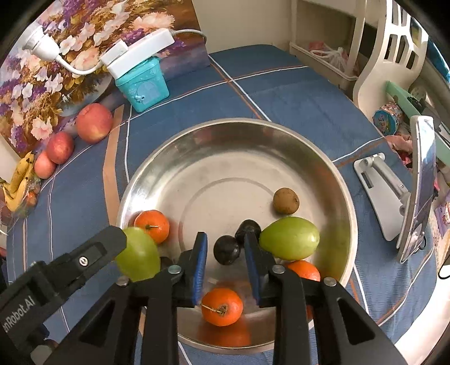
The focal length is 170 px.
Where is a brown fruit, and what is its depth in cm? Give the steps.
Pixel: (286, 200)
Endpoints: (272, 201), (299, 201)
Apparent span = 299 - 272 = 27 px
True span ≈ 2.5 cm
Depth = focal length × true span / apparent span = 170 × 2.5 / 27 = 15.7 cm
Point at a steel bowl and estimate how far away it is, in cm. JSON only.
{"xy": [197, 157], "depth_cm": 19.9}
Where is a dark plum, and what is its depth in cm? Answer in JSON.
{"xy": [226, 250], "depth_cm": 14.2}
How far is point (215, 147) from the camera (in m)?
0.198
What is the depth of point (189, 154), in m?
0.196
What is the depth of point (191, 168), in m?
0.200
